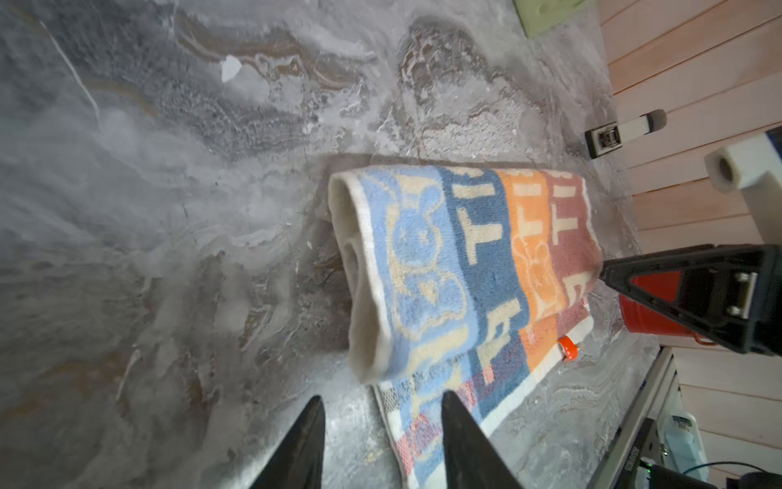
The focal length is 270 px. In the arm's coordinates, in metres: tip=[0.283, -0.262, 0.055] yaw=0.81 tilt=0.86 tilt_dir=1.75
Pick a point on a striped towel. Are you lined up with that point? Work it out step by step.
Striped towel: at (465, 254)
Spot straight below the gripper: (327, 382)
Offset right in the picture ≈ 0.069 m
Offset up in the picture ≈ 0.061 m
Picture right, in the arm's axes = (cos(yaw), sin(yaw)) = (cos(0.81), sin(0.81)) = (0.689, 0.724)
Picture up, in the arm's axes = (-sin(yaw), cos(yaw)) = (-0.724, 0.689)
Move = offset right × picture right + offset up × picture up = 0.069 × (0.689, 0.724) + 0.061 × (-0.724, 0.689) = (0.003, 0.092) m
New position = tip + move = (0.283, -0.262) + (0.003, 0.092) = (0.286, -0.170) m
Length of the move = √(0.003² + 0.092²) = 0.092 m
Lined up (within 0.02 m)? 0.092 ≥ 0.02, so no
